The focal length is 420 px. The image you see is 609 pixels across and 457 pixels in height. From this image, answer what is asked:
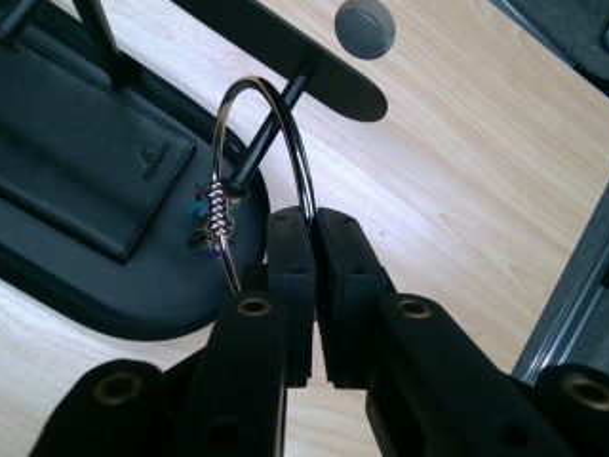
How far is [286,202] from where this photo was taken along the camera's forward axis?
304 mm

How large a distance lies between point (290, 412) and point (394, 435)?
0.26 meters

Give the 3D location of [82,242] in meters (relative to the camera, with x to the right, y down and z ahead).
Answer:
(-0.143, 0.009, 0.256)

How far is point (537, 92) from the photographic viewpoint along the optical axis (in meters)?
0.36

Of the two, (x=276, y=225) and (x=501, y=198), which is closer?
(x=276, y=225)

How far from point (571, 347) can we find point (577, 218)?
983 millimetres

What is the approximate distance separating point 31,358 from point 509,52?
0.43m

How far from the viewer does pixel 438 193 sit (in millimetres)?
335

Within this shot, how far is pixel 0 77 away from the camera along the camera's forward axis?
0.830ft

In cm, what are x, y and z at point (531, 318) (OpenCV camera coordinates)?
(18.8, 7.5, 35.6)

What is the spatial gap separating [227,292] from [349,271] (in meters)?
0.22

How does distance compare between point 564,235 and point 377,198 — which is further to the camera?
point 564,235

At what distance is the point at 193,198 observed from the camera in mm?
285

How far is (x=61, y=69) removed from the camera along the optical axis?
25.9cm

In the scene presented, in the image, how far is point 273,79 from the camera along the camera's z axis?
11.92 inches

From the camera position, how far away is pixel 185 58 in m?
0.29

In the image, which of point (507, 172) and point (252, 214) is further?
point (507, 172)

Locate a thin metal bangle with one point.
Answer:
(257, 94)
